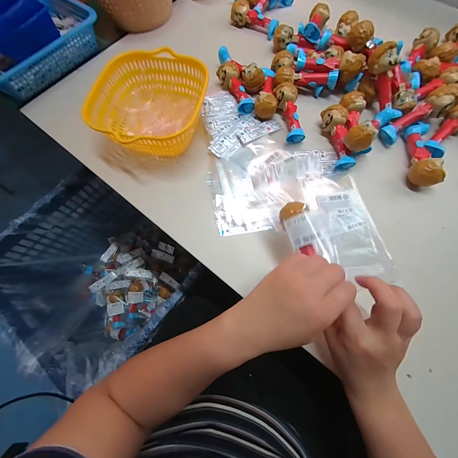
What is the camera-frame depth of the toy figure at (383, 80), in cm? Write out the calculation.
Edges: (380, 44), (387, 123)
True span parallel to the image plane ≈ 14.5 cm
Apparent span = sqrt((387 - 380)^2 + (123 - 44)^2) = 79 px
Focal length ≈ 210 px
Distance = focal length * true span / apparent span = 210 * 14.5 / 79 = 38.5 cm
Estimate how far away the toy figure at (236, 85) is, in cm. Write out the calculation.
Edges: (223, 63), (247, 114)
True span parallel to the image plane ≈ 11.4 cm
Apparent span = sqrt((247 - 223)^2 + (114 - 63)^2) = 56 px
Distance = focal length * true span / apparent span = 210 * 11.4 / 56 = 42.8 cm
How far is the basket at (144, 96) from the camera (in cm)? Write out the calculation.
Edges: (93, 84), (198, 124)
True span parallel to the image plane ≈ 21.0 cm
Apparent span = sqrt((198 - 93)^2 + (124 - 84)^2) = 112 px
Distance = focal length * true span / apparent span = 210 * 21.0 / 112 = 39.4 cm
